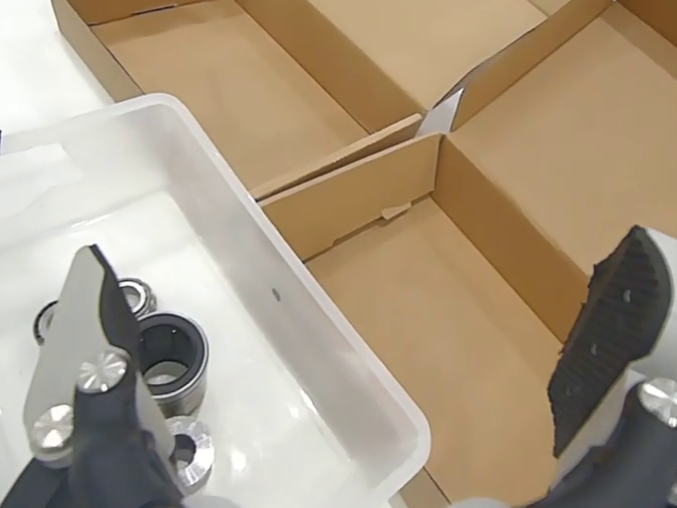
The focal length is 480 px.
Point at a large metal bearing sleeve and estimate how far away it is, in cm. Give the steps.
Location: (173, 344)
Opposite edges: (173, 313), (173, 415)
Apparent size = 415 − 313 = 102 px
Actual size ≈ 5.8 cm
Depth = focal length × actual size / apparent size = 480 × 5.8 / 102 = 27.3 cm
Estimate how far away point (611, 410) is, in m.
0.078
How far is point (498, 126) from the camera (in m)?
0.427
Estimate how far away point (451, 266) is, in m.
0.433
